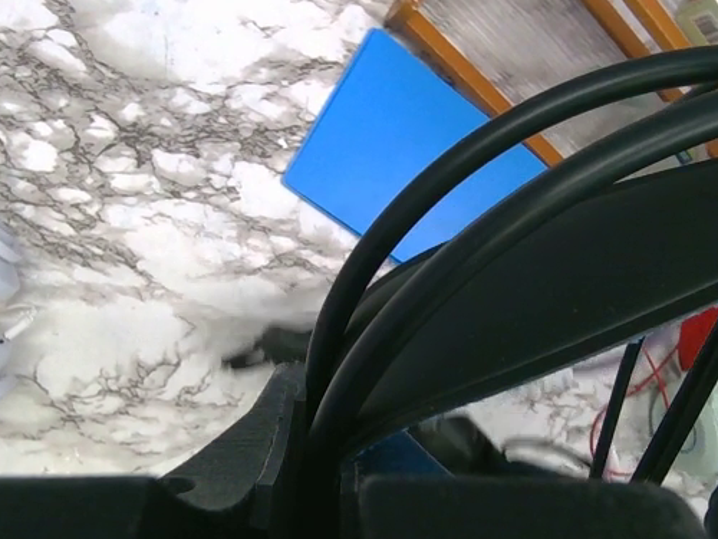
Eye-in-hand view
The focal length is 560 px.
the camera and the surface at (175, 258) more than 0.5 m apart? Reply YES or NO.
NO.
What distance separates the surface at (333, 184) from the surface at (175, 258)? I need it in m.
0.140 m.
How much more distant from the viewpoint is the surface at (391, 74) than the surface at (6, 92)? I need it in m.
0.123 m.
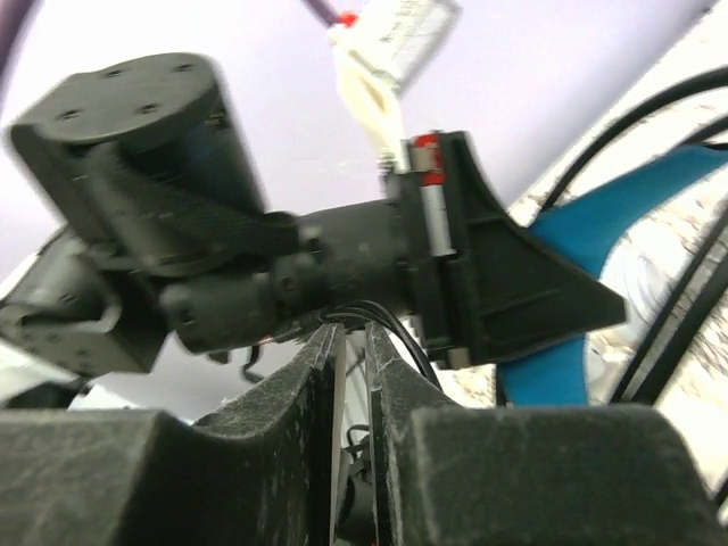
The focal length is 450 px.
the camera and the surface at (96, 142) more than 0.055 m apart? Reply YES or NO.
YES.
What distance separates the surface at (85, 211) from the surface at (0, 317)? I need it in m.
0.077 m.
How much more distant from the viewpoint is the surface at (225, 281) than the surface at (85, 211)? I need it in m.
0.025 m.
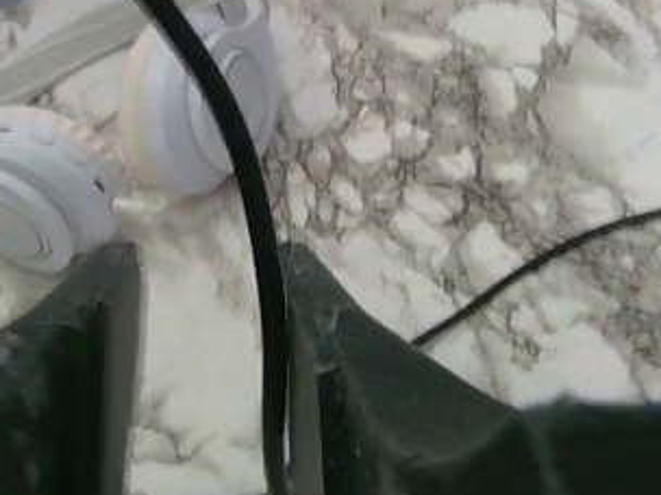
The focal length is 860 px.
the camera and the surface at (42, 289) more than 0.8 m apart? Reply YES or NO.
NO.
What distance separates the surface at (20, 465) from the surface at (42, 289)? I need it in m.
0.350 m.
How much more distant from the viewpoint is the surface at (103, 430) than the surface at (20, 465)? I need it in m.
0.035 m.
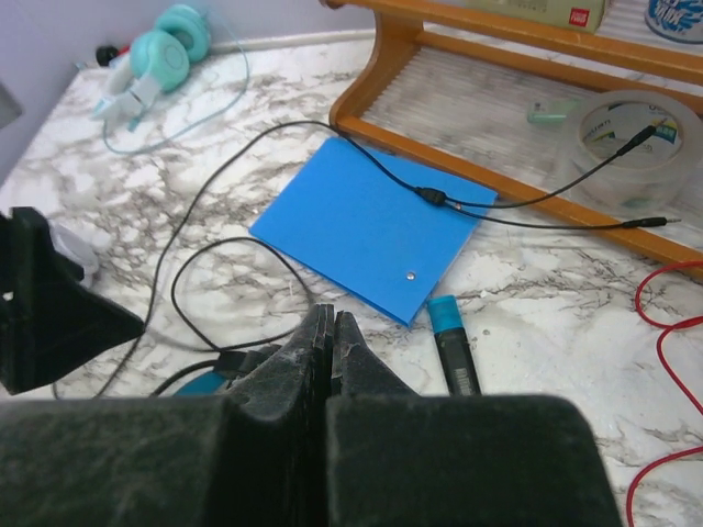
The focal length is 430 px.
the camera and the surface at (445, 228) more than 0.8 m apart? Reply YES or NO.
NO.
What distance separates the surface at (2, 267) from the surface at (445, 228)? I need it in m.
0.338 m.
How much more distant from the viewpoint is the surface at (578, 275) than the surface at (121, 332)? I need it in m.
0.103 m.
